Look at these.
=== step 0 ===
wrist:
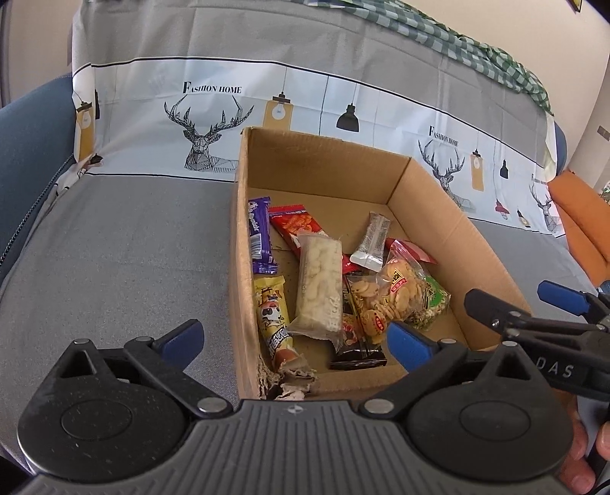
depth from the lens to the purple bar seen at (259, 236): 32.3 centimeters
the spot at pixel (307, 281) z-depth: 27.0 centimeters
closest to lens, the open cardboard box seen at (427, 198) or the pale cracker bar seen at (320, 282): The pale cracker bar
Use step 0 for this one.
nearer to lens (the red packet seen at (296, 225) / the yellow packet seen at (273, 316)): The yellow packet
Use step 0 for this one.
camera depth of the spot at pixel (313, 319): 24.5 centimeters
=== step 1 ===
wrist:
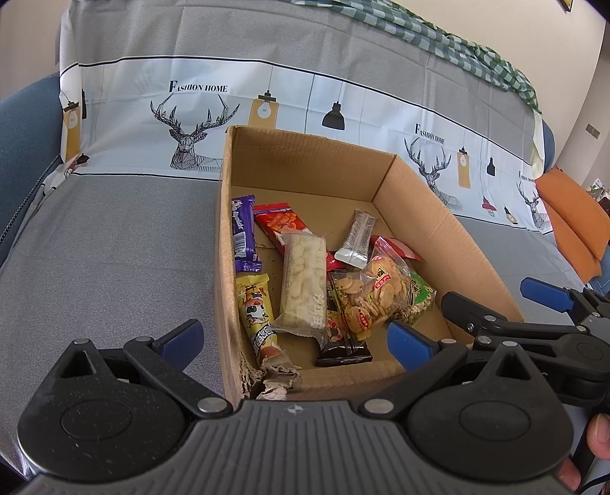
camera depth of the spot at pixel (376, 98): 60.6 centimeters
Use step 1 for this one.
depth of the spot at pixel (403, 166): 42.3 centimeters
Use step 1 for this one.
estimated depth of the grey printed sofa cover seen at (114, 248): 31.3 centimeters
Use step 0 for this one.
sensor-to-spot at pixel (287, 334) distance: 24.0 centimeters
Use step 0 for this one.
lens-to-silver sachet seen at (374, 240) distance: 37.6 centimeters
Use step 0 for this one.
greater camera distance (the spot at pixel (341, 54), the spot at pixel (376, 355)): The spot at pixel (341, 54)
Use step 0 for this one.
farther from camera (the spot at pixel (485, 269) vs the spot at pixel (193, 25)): The spot at pixel (193, 25)
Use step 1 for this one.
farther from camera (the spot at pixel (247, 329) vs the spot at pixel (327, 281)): The spot at pixel (327, 281)
